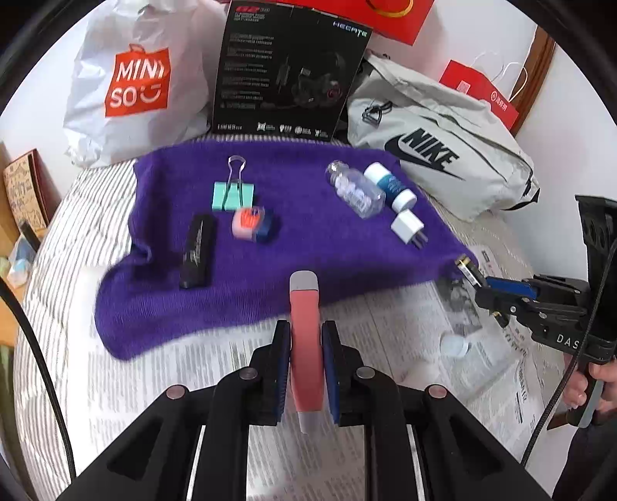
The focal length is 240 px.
Prompt: what is distance of the point at (412,394) to the camera
No need to be exact.
Response: In this image, the depth of the point at (412,394) is roughly 3 inches.

Prompt: I'd like to know how much farther the point at (280,187) is than the point at (231,338) from where the camera is. No need to be exact.
Response: Along the depth axis, the point at (280,187) lies beyond the point at (231,338) by 4 inches.

Prompt: Could you estimate how far the point at (255,384) is from the camera? No need to be exact.
Response: The point at (255,384) sits 3 inches from the camera.

Prompt: Is it the case that the point at (117,220) lies farther from the camera than the point at (211,148)? Answer yes or no.
Response: No

Prompt: distance camera the point at (358,248)
No need to be exact.
Response: From the look of it, the point at (358,248) is 9 inches from the camera.

Prompt: Please give distance of the point at (358,248) from the point at (280,187). No need to be exact.
Response: As the crow flies, the point at (358,248) to the point at (280,187) is 5 inches.

Prompt: Estimate the real-world distance between the point at (117,220) and the point at (231,338). No need to be exact.
Response: Taking depth into account, the point at (117,220) and the point at (231,338) are 7 inches apart.

